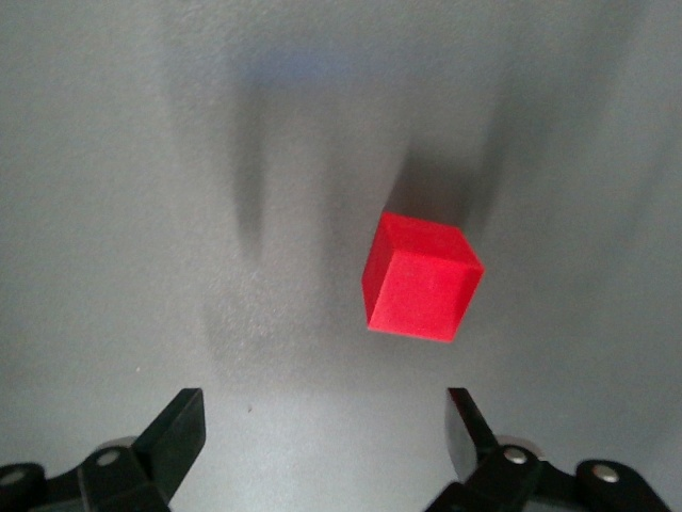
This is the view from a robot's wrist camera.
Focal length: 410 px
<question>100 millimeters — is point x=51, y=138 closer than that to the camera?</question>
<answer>nope</answer>
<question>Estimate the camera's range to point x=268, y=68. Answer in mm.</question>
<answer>~141 millimeters</answer>
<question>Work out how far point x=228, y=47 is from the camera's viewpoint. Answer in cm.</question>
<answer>~13.8 centimeters</answer>
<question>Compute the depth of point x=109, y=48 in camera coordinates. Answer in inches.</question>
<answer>~5.4 inches</answer>
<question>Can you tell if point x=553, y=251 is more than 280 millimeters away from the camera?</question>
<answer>nope</answer>
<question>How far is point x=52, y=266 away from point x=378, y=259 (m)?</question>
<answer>~0.140 meters</answer>
